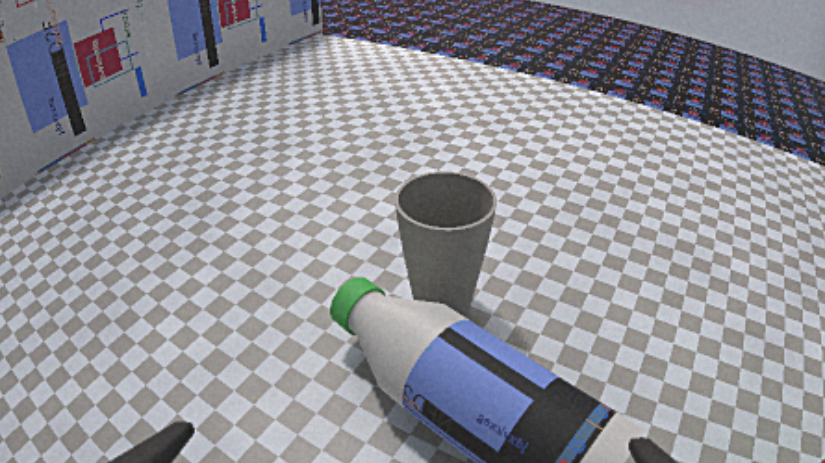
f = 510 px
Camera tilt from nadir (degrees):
51
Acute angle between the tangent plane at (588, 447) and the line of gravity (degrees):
75
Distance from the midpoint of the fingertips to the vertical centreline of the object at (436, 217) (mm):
162
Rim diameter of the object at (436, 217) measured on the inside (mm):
50
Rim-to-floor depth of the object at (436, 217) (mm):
78
